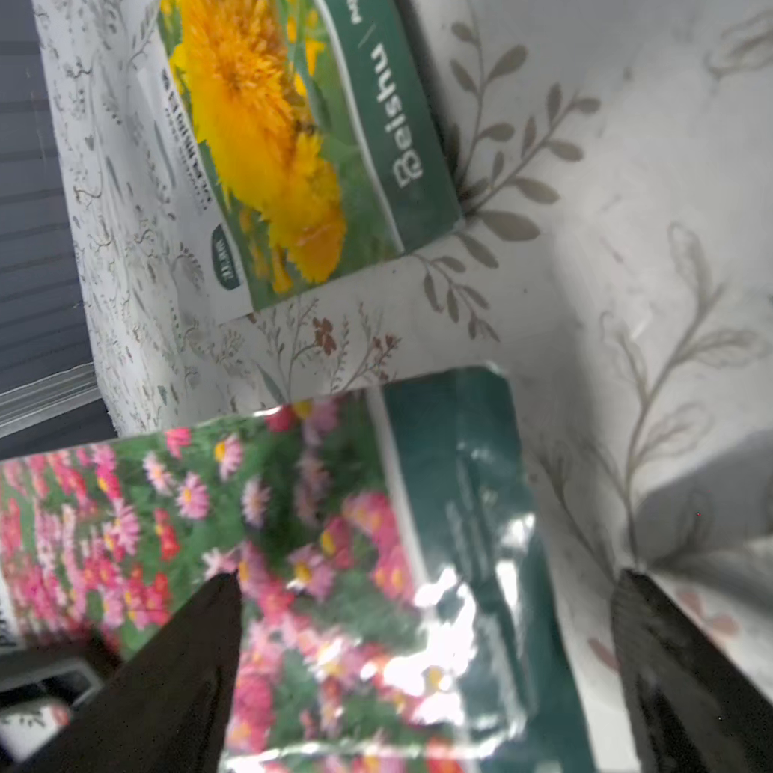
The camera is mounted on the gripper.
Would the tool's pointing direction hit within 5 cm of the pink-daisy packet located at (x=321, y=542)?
Yes

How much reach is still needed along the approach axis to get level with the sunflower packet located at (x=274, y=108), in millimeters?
97 mm

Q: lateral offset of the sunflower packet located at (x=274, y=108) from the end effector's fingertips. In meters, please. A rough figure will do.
0.05 m left

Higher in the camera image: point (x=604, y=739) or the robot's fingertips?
The robot's fingertips

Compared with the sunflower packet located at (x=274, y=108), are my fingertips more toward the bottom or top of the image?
Bottom

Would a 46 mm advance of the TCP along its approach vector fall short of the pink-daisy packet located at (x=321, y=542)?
No

